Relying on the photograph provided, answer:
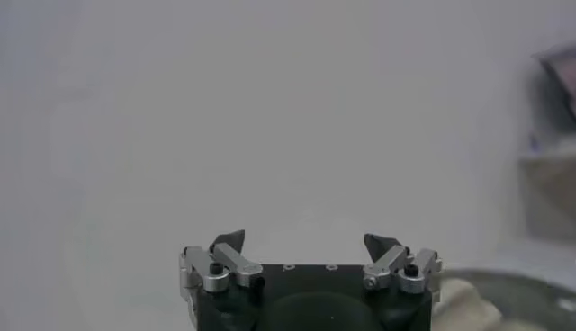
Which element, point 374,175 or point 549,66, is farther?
point 549,66

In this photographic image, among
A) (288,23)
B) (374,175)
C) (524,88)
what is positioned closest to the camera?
(288,23)

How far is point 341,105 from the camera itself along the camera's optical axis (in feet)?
1.885

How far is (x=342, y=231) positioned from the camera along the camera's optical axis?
58.1 cm

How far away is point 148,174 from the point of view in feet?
1.499

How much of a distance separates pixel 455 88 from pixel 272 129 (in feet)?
1.557

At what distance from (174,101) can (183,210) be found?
17.4 cm

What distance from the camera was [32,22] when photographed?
0.412m

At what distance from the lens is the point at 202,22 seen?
0.489 meters

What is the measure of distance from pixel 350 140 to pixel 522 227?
0.631m

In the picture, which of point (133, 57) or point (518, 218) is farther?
point (518, 218)

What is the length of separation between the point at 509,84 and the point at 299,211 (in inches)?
26.77

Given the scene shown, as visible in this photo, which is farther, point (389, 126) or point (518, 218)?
point (518, 218)

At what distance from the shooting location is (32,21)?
16.20 inches

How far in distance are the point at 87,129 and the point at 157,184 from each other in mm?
126

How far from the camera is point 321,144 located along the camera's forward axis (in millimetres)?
558

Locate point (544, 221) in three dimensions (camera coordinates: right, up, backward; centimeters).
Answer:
(75.5, -16.2, -86.6)

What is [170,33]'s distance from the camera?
1.543 ft

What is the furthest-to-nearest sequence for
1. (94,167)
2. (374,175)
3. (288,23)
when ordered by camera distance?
(374,175) > (288,23) > (94,167)

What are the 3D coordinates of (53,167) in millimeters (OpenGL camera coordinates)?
(-337, -1, -418)

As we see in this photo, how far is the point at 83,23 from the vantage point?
429mm

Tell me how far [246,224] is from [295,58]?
312mm

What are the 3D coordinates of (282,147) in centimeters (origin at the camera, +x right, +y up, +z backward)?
(-1.3, 3.4, -52.9)
